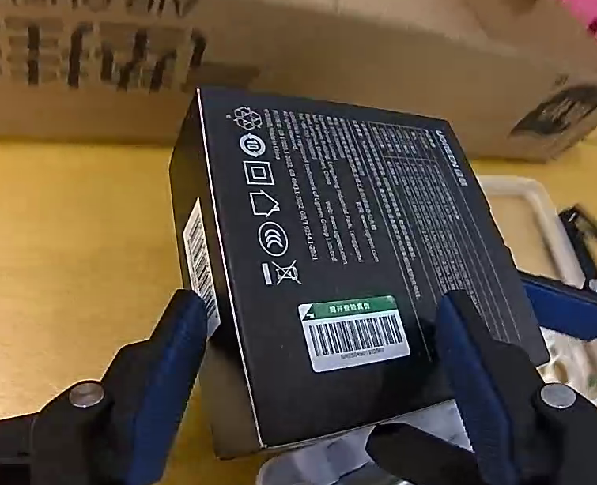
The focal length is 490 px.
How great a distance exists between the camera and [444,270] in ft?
0.46

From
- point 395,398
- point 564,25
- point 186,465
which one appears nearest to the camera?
point 395,398

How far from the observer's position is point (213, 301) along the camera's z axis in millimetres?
117

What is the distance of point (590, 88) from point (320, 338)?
23.7 cm

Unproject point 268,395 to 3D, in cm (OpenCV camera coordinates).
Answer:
(-0.7, 3.3, 10.1)

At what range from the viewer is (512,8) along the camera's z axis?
36.4 centimetres

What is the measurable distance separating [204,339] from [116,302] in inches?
2.86

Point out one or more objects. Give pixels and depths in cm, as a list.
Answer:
- black box (351,250): 12.8 cm
- carton (183,39): 15.1 cm

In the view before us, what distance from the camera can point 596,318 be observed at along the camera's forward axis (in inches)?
6.08

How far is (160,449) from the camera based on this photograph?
0.258 feet

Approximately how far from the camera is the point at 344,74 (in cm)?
18.5

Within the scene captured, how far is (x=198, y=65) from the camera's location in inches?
6.41

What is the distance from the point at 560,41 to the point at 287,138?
1.032 ft

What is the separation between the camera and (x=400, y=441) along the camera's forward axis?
11.5 cm

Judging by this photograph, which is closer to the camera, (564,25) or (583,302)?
(583,302)

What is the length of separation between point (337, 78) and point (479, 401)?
0.468ft

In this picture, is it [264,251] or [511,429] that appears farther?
[264,251]

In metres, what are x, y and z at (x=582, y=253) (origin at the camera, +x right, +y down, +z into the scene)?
(0.191, 0.013, 0.288)
